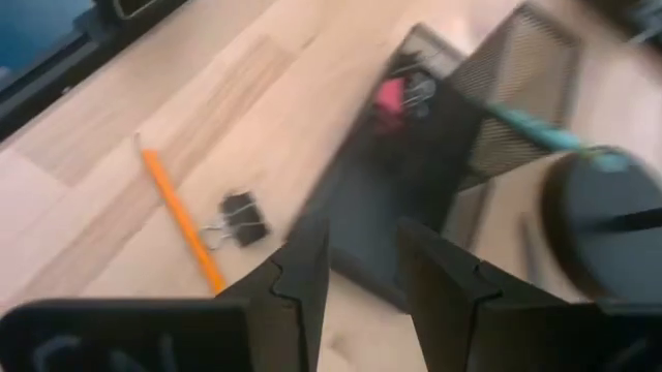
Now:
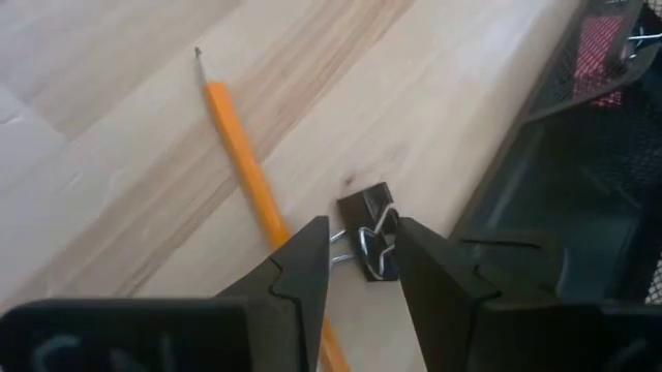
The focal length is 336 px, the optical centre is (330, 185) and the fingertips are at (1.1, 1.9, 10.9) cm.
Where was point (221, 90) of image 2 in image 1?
[152, 154]
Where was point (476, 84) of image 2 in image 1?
[311, 132]
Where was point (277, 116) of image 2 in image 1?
[186, 163]
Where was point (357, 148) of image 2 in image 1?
[234, 174]
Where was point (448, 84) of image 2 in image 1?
[292, 134]
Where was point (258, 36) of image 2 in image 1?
[172, 121]
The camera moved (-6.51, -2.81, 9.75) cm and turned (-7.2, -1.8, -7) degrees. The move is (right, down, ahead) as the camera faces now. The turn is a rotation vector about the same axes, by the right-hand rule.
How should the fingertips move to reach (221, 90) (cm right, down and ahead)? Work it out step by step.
Same point in image 1: (152, 154)
Lens distortion: small
With the camera's turn undone = (152, 154) rotated by (7.2, 1.8, 7) degrees = (169, 90)
Disparity in x = 169 − 221 = -52 px
Pixels from centre = 169 − 330 = -161 px
Depth = (focal length × move right − pixels from centre × move ahead) / disparity = (336 × (-6.51) − (-161) × 9.75) / (-52) = (-2187.36 − (-1569.75)) / (-52) = -617.61 / (-52) = 11.9 cm
Right of the camera = (x − centre x) × depth / focal length = (221 − 330) × 11.9 / 336 = -3.9 cm
Down from the camera = (y − centre y) × depth / focal length = (90 − 185) × 11.9 / 336 = -3.4 cm
From the fingertips = (right, down, depth) − fingertips = (-3.9, -3.4, 11.9) − (1.1, 1.9, 10.9) = (-5.0, -5.3, 1.0) cm
Is that point where the fingertips would close? no
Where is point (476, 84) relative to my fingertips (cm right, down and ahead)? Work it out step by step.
Same point in image 1: (311, 132)
Lens distortion: small
With the camera's turn undone = (311, 132) rotated by (7.2, 1.8, 7) degrees = (331, 86)
Disparity in x = 331 − 476 = -145 px
Pixels from centre = 331 − 330 = 1 px
Depth = (focal length × move right − pixels from centre × move ahead) / disparity = (336 × (-6.51) − 1 × 9.75) / (-145) = (-2187.36 − 9.75) / (-145) = -2197.11 / (-145) = 15.2 cm
Right of the camera = (x − centre x) × depth / focal length = (476 − 330) × 15.2 / 336 = 6.6 cm
Down from the camera = (y − centre y) × depth / focal length = (84 − 185) × 15.2 / 336 = -4.6 cm
From the fingertips = (right, down, depth) − fingertips = (6.6, -4.6, 15.2) − (1.1, 1.9, 10.9) = (5.5, -6.5, 4.3) cm
Is that point where the fingertips would close? no
